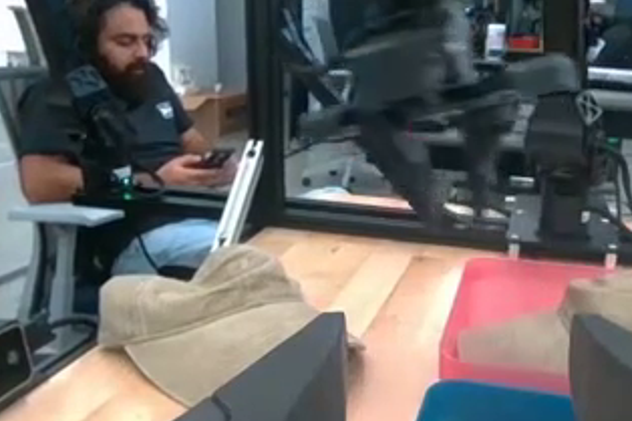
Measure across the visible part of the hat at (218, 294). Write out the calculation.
True size ≈ 13.1 cm
Edges: (130, 358), (273, 256)
Size in the image = √((273 - 130)² + (358 - 256)²) = 176 px
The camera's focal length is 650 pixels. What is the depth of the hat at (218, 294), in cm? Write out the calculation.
Distance = focal length · true size / size in the image = 650 · 13.1 / 176 = 48.4 cm
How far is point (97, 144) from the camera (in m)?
0.879
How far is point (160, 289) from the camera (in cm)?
50.6
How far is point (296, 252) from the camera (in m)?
0.745
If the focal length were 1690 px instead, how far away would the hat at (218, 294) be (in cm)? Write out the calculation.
Distance = focal length · true size / size in the image = 1690 · 13.1 / 176 = 125.8 cm
